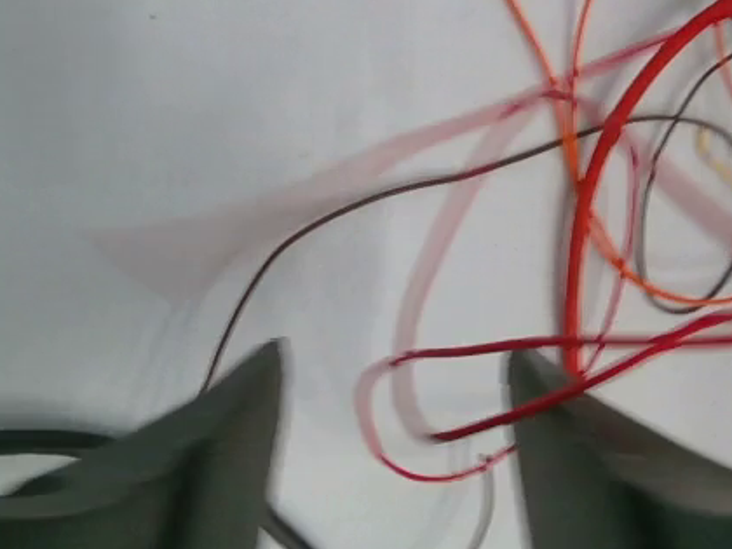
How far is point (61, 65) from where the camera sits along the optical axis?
16.5 centimetres

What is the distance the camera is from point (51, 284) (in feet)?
0.57

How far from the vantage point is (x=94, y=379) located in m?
0.18

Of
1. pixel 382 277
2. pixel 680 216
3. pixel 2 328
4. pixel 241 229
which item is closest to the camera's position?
pixel 2 328

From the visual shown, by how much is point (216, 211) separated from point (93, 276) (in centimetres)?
3.5

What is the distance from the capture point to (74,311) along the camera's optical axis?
0.18 meters

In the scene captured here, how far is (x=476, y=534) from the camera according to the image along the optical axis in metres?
0.24

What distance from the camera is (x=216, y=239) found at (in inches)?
7.37

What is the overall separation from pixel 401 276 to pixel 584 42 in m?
0.10

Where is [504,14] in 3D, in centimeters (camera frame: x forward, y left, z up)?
(21.2, -4.4, 8.2)

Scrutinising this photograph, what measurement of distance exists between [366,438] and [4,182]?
125 millimetres

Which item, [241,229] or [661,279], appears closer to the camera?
[241,229]

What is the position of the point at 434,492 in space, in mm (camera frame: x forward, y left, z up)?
(232, -24, -75)

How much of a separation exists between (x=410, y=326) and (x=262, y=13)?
102 mm

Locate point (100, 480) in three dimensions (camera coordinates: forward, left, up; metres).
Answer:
(0.078, 0.030, -0.023)

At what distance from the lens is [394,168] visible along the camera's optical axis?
0.20 m

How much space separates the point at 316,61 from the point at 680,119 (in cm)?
14.5

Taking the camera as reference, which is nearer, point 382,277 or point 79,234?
point 79,234

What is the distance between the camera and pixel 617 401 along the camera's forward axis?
0.858 feet

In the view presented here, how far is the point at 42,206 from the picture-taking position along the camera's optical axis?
169 mm

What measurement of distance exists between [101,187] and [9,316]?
0.04m

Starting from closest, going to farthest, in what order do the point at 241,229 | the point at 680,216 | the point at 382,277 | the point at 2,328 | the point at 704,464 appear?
the point at 704,464, the point at 2,328, the point at 241,229, the point at 382,277, the point at 680,216

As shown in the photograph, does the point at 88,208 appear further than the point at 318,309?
No
